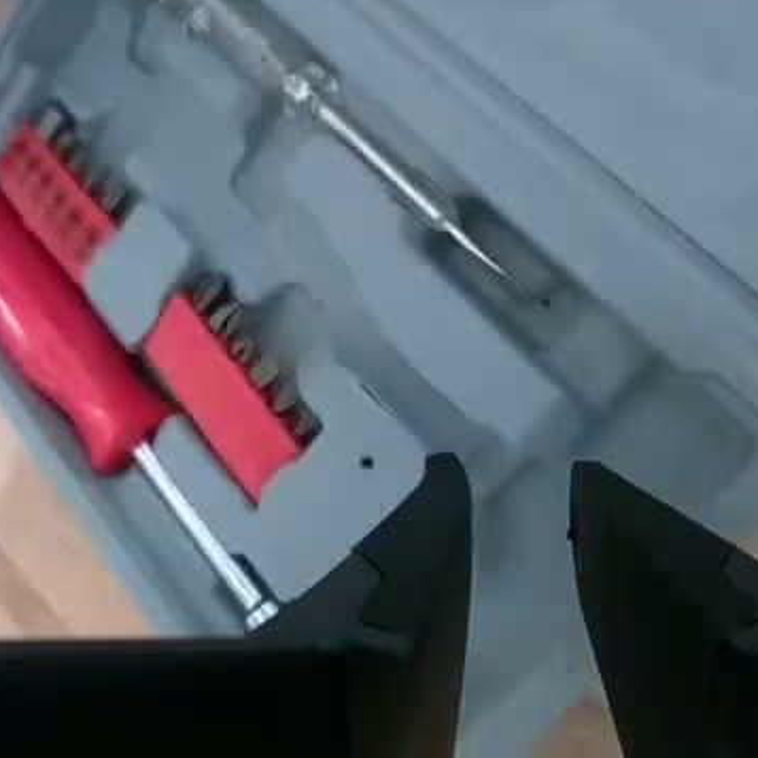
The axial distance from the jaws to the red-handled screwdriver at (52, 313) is seven centimetres.
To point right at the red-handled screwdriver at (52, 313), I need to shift eleven centimetres to the left and one centimetre up.
